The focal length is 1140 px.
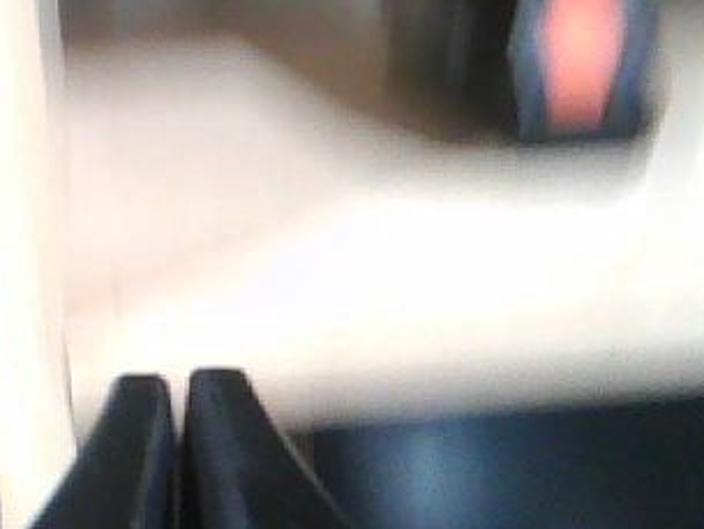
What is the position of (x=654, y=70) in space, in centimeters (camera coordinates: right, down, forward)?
(7.6, -5.0, 30.4)

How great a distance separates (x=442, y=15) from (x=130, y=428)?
0.243m

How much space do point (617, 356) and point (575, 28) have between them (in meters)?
0.087

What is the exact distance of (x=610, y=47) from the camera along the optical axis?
295mm

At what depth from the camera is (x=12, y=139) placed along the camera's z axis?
0.188 metres

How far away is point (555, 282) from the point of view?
25.0 centimetres

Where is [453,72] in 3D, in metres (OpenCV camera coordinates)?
(0.028, -0.054, 0.322)

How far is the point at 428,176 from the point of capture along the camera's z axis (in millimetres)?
293

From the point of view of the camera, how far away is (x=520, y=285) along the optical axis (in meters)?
0.249

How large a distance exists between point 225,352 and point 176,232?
5.1 centimetres

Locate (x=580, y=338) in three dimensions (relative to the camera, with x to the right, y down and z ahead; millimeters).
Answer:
(46, 15, 248)

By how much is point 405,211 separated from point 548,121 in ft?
0.161

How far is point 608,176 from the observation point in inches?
11.55

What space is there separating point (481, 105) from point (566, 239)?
2.39 inches

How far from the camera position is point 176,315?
9.03 inches

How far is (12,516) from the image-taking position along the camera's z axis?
219 mm

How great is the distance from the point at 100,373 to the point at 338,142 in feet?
0.393

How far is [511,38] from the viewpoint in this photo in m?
0.299
